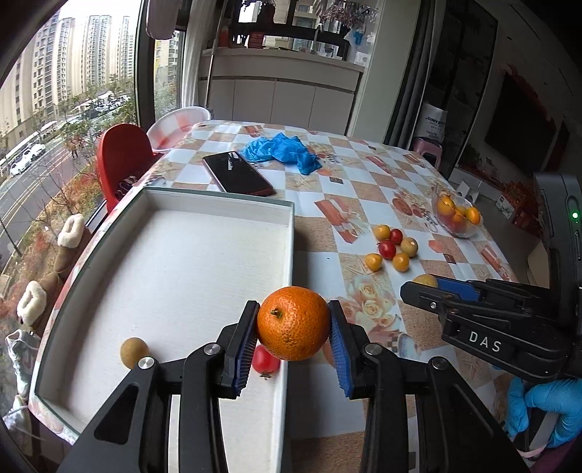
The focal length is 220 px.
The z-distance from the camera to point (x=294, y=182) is 37 centimetres.
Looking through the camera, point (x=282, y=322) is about 10 centimetres away.
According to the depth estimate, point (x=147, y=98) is 84 centimetres from the camera.
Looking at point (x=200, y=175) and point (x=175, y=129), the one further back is point (x=175, y=129).
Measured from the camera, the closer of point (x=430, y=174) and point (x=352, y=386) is point (x=352, y=386).
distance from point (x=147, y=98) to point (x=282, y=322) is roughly 141 centimetres
